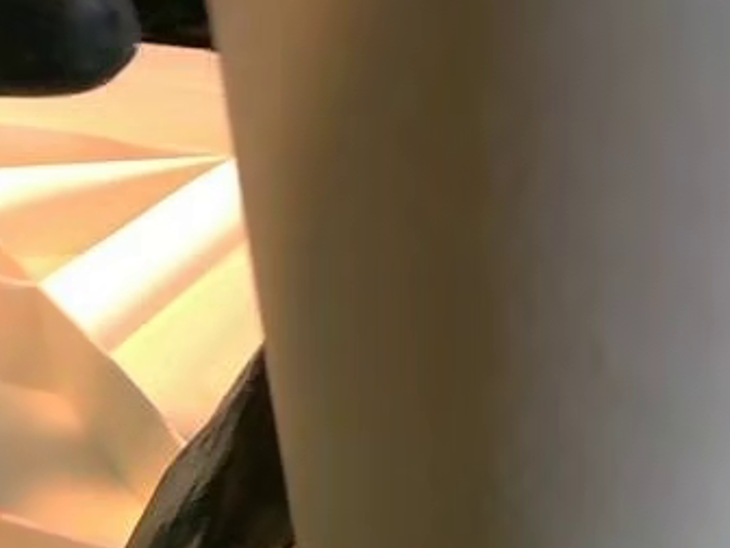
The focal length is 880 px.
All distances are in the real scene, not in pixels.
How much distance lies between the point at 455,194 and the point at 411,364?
1.1 centimetres

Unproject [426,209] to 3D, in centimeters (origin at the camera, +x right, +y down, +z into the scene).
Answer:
(0.4, -0.4, 4.9)

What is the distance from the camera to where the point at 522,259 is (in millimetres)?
47

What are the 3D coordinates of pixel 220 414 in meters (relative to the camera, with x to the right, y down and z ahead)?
(-0.012, 0.011, 0.076)

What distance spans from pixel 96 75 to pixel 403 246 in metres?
0.078

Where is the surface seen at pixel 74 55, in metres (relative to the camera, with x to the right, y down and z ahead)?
(-0.035, -0.027, 0.112)

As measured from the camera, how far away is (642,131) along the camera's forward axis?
0.139 feet

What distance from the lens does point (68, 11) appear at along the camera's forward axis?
0.358 feet

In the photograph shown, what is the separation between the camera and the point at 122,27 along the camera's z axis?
0.374ft

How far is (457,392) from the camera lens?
0.171 ft

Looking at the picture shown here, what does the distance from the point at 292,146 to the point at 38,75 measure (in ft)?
0.237

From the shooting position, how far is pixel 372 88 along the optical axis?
48mm

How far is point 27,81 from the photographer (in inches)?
4.50

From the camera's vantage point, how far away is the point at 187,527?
65 mm

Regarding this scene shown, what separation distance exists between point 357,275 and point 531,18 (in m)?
0.019

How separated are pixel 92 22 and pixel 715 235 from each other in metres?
0.089

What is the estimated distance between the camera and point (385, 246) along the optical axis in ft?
0.167
